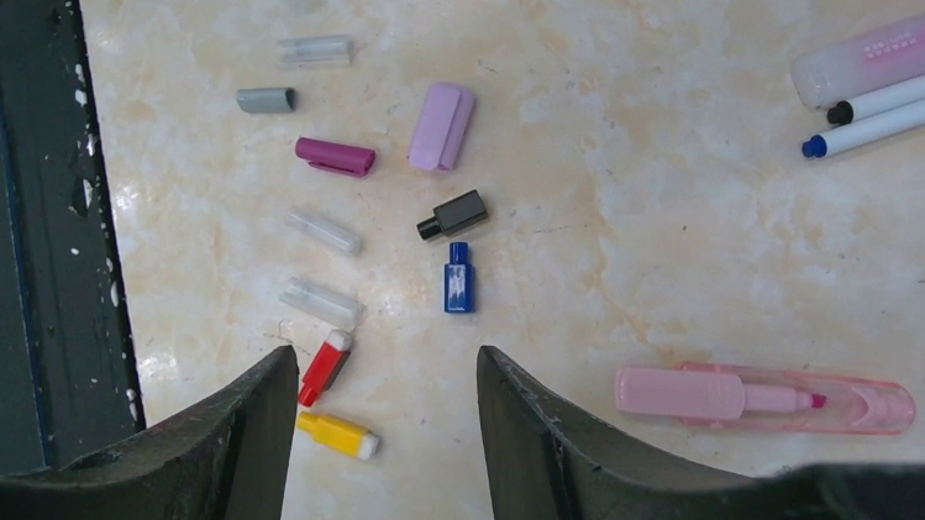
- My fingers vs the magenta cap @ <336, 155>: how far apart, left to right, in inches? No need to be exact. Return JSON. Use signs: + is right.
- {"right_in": -1}
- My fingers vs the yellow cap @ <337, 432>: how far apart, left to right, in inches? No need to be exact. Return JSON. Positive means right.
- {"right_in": -1}
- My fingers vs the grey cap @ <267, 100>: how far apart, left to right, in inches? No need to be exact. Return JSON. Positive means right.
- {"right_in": -3}
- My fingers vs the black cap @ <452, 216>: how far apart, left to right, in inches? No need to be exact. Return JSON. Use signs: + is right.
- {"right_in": 1}
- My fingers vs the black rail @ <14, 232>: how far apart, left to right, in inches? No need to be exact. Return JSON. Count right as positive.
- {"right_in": -9}
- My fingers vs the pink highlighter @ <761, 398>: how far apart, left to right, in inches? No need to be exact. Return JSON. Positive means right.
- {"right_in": 6}
